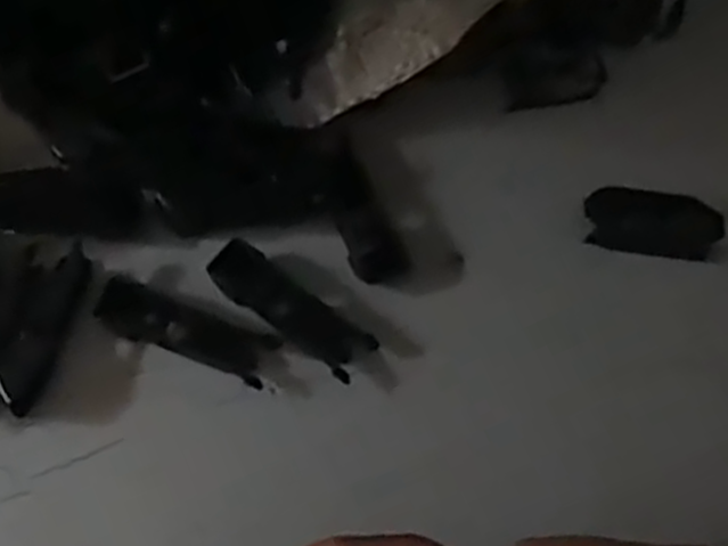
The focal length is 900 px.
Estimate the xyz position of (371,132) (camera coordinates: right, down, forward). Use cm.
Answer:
(0.1, -5.6, 37.3)

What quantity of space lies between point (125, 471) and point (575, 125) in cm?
23.3

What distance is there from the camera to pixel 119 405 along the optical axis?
12.55 inches

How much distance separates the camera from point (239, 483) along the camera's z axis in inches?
12.44

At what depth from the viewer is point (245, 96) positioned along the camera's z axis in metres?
0.360

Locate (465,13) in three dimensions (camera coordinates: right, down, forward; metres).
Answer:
(0.035, -0.096, 0.357)

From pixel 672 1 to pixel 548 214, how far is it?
0.122 meters

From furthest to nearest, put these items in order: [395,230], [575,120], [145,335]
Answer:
[575,120] > [395,230] > [145,335]

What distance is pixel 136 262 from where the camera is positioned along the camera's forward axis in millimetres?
345

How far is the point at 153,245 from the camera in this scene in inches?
13.71

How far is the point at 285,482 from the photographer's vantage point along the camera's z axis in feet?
1.049

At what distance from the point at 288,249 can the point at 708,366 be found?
16.3cm

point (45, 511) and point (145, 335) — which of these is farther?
point (145, 335)

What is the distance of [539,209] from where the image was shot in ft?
1.252

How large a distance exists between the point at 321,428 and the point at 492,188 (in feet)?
0.400

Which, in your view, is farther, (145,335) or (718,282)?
(718,282)

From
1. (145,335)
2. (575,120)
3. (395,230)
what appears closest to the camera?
(145,335)

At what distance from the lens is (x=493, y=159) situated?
1.266 ft

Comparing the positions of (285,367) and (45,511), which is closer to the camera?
(45,511)

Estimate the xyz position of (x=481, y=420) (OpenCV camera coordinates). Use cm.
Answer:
(4.1, 5.4, 34.2)

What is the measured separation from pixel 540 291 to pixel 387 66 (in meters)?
0.105

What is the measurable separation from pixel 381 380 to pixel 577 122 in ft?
0.470

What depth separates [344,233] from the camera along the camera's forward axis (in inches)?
14.17
